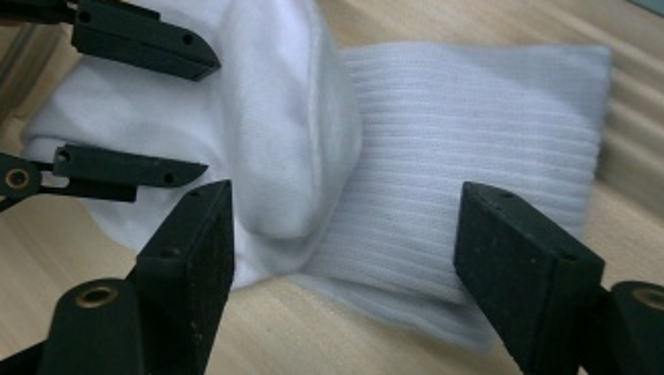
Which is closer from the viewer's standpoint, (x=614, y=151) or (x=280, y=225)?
(x=280, y=225)

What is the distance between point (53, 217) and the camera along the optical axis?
0.571 ft

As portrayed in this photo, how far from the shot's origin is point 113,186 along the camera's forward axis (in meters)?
0.131

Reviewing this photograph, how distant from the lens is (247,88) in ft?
0.392

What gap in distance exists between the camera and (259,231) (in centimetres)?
10.2

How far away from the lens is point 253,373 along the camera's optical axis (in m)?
0.146

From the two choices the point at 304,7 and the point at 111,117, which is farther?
the point at 111,117

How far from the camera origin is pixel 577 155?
12.2 centimetres

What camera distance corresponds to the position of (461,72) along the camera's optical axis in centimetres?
13.3

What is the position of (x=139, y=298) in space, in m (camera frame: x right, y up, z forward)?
(-0.028, -0.016, 0.064)

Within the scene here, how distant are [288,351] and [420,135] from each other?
81mm

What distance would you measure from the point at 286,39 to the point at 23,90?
0.145m

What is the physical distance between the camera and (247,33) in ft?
0.407

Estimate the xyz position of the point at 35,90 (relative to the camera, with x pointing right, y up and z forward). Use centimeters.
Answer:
(-12.9, 4.2, 18.4)

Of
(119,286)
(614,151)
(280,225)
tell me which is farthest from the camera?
(614,151)

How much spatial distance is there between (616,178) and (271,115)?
9.5 cm

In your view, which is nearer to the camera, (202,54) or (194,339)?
(194,339)

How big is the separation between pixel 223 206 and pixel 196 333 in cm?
2.7

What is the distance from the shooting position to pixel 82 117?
133 millimetres

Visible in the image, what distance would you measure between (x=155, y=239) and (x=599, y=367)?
0.070 meters

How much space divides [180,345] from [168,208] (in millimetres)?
87

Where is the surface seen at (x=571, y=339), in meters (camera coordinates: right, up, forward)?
(0.037, -0.024, 0.071)

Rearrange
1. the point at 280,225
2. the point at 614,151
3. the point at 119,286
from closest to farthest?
the point at 119,286 < the point at 280,225 < the point at 614,151
